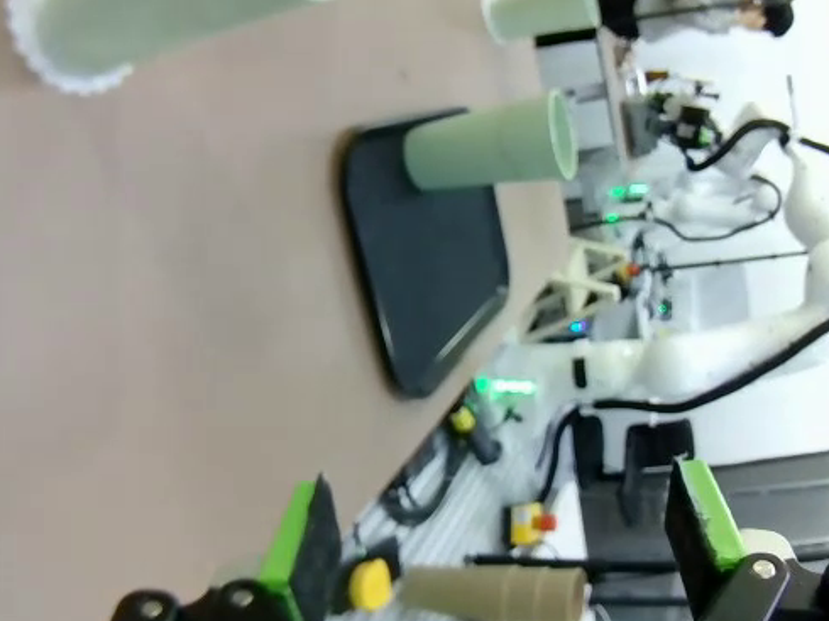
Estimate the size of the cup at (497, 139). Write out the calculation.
True span ≈ 17.3 cm
Edge pixels: (405, 147), (574, 133)
Apparent span = √((574 − 405)² + (147 − 133)²) = 170 px
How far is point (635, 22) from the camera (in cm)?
231.4
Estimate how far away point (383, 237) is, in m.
0.568
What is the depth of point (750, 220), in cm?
229.3
